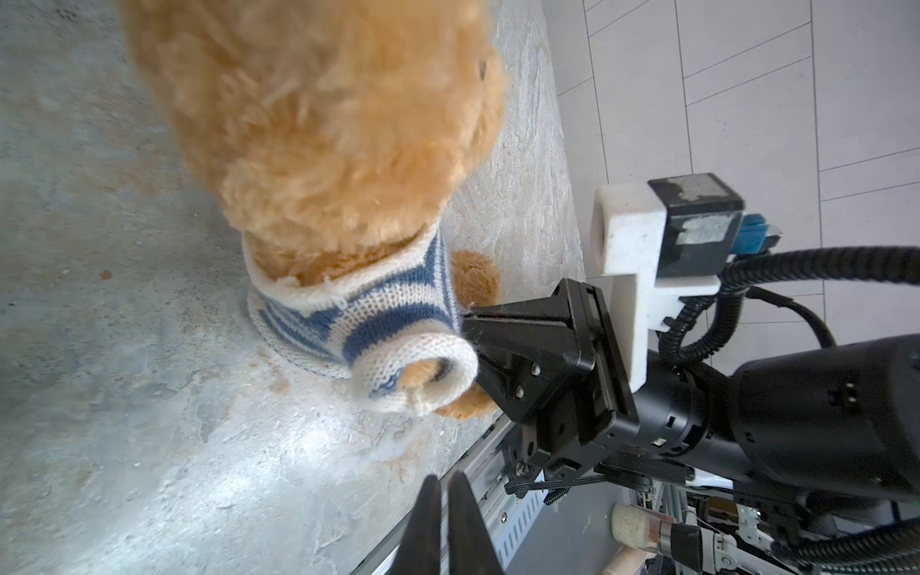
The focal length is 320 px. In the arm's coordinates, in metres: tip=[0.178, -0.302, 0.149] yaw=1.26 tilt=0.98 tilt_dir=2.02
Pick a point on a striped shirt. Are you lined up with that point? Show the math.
Striped shirt: pixel (378, 319)
Going straight down, the gripper lands at: (261, 424)
Offset right in the picture ≈ -0.020 m (measured in the arm's xy plane; from this camera angle, the point appears right of the landing spot)
Offset up in the picture ≈ 0.046 m
Picture right, in the arm's axes = (cos(yaw), sin(yaw)) = (cos(1.26), sin(1.26)) = (0.306, 0.952)
Picture up, in the arm's axes = (-sin(yaw), cos(yaw)) = (-0.952, 0.306)
Move = offset right × picture right + offset up × picture up = -0.020 × (0.306, 0.952) + 0.046 × (-0.952, 0.306) = (-0.050, -0.005) m
New position = tip + move = (0.178, -0.302) + (-0.050, -0.005) = (0.128, -0.307) m
Distance to move = √((-0.050)² + (-0.005)²) = 0.050 m
Lined up (within 0.02 m)? 0.050 ≥ 0.02, so no
